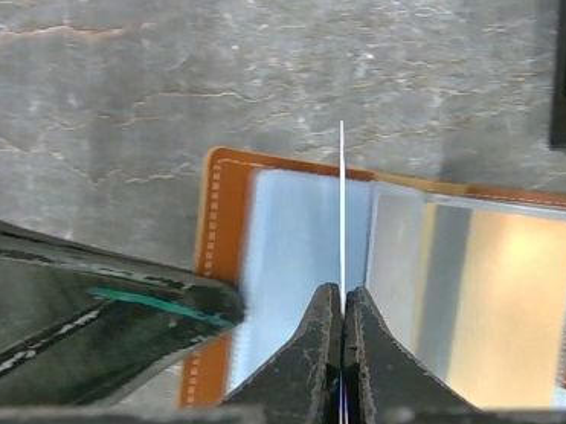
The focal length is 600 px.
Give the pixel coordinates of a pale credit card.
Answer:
(342, 200)

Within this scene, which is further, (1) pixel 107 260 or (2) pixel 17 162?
(2) pixel 17 162

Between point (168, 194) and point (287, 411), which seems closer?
point (287, 411)

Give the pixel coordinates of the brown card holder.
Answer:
[507, 292]

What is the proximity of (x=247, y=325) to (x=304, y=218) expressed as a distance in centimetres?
3.6

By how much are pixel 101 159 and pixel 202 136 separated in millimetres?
50

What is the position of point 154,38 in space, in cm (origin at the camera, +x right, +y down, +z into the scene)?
(-5.5, -7.5, 27.0)

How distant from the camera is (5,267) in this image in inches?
6.28

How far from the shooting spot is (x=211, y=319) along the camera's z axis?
0.176 metres

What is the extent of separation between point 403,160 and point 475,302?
0.062 metres

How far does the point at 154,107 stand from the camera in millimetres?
268

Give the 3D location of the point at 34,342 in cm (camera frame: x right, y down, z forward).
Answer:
(-6.5, 3.4, 16.3)

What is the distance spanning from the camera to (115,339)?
0.169 m

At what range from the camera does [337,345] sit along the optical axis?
10.5cm

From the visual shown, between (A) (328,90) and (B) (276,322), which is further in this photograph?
(A) (328,90)

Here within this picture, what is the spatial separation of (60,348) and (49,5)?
7.42 inches

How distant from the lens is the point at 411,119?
0.226m

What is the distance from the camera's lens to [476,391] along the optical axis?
195 mm

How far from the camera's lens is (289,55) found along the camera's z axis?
0.246 m
